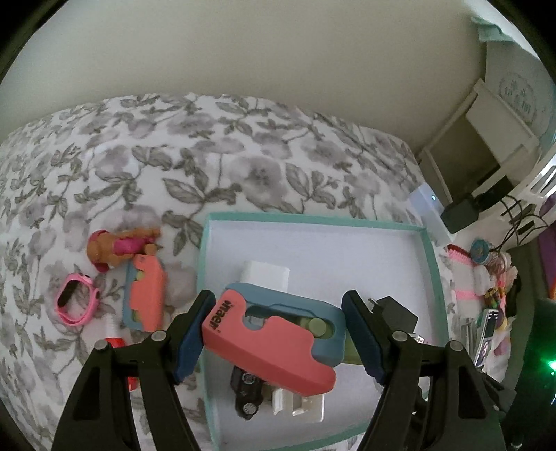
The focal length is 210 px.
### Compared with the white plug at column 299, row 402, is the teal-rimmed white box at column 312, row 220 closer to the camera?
No.

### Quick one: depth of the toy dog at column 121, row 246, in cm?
15.5 cm.

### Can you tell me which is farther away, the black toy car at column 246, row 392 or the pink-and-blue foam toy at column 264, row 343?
The black toy car.

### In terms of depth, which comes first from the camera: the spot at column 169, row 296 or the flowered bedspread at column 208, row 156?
The spot at column 169, row 296.

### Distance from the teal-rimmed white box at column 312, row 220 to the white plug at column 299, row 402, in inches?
7.1 in.

